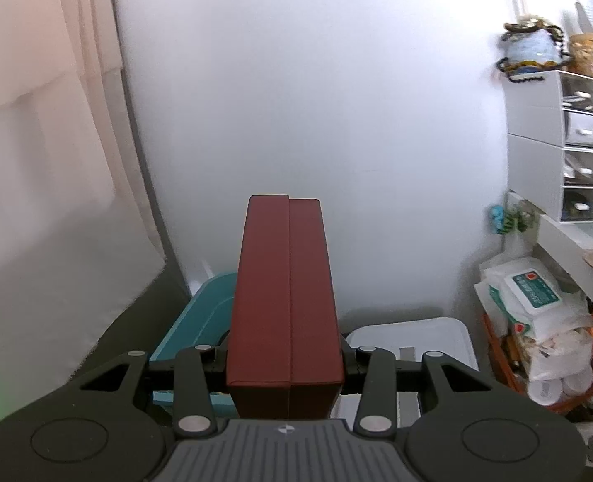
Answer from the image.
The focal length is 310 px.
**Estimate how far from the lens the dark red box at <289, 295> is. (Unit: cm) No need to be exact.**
~10 cm

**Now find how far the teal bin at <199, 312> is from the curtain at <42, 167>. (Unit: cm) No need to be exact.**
~33 cm

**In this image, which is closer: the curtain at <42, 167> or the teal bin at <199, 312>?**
the curtain

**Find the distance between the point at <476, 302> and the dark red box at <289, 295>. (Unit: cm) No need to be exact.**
~56 cm

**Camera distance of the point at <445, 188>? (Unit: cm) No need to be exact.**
~45 cm

